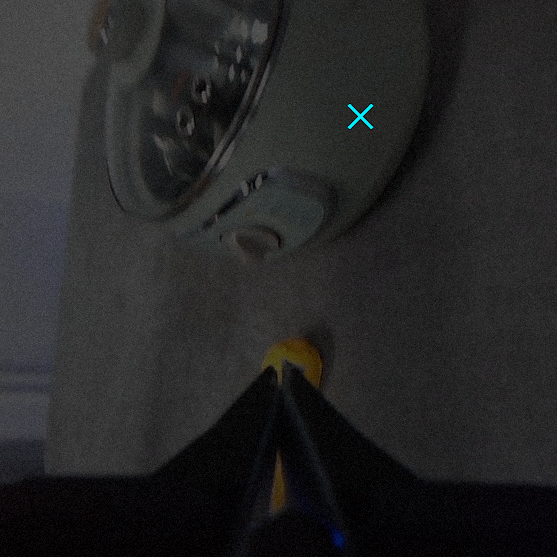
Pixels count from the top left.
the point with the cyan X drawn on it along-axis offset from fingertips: 8.2 in.
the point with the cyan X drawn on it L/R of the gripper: Right.
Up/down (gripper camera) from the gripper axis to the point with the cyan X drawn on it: Up.
